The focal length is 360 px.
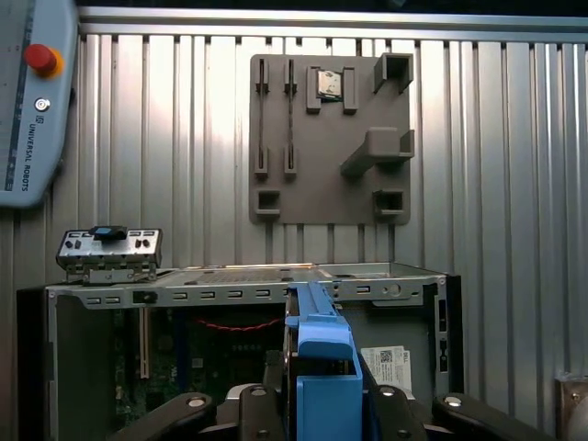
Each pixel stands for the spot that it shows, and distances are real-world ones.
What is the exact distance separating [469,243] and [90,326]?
0.462 metres

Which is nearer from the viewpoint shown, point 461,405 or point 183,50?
point 461,405

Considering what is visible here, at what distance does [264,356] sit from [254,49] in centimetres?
39.2

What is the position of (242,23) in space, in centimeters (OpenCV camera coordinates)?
(-6.8, -26.4, 47.2)

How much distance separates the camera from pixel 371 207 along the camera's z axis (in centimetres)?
46.7

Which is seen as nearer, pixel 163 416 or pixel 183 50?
pixel 163 416

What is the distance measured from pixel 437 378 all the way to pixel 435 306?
0.060m

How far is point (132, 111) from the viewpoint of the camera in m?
0.462

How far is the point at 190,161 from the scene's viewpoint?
46.4 cm

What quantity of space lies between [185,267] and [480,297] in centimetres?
38.3

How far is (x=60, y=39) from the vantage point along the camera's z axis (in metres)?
0.428

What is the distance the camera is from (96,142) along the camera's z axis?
0.459 m

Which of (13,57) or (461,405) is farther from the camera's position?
(13,57)

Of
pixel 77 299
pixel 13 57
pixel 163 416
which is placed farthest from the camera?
pixel 13 57

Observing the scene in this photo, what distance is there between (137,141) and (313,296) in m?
0.388

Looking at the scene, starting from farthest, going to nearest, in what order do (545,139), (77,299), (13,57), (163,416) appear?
(545,139) > (13,57) > (77,299) > (163,416)

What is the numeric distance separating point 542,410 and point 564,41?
0.497 meters

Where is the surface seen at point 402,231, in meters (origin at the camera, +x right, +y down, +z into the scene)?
(0.142, 0.009, 0.473)

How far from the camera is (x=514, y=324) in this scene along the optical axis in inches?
18.74

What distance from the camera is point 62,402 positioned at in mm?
294

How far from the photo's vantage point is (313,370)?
117 millimetres

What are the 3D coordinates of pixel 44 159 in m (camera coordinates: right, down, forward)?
(-0.292, -0.077, 0.421)

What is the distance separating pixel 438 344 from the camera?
30.2cm
